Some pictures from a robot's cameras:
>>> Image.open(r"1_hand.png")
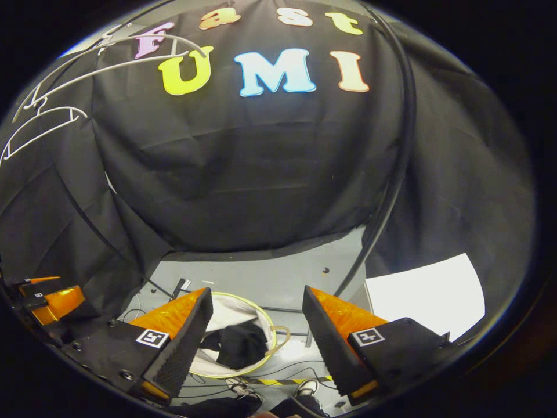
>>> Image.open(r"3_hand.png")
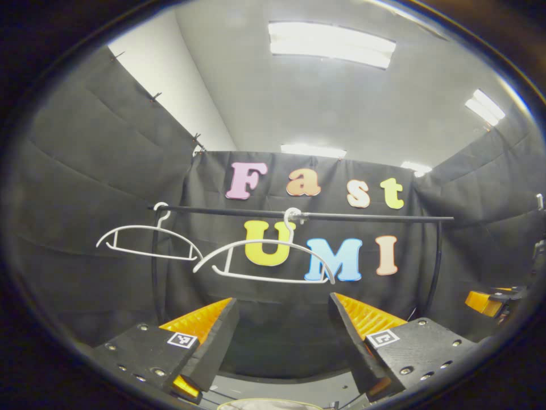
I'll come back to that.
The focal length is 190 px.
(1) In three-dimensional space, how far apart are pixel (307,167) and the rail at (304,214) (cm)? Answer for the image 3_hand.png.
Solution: Best guess: 91.7 centimeters.
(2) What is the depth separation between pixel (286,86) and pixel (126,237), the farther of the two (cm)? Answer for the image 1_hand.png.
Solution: I'd say 26.5 centimeters.
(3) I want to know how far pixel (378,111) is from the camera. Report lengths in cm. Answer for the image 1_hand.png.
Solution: About 70.5 centimeters.
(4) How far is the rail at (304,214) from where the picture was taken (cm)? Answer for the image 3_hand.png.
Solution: Its depth is about 45.9 centimeters.
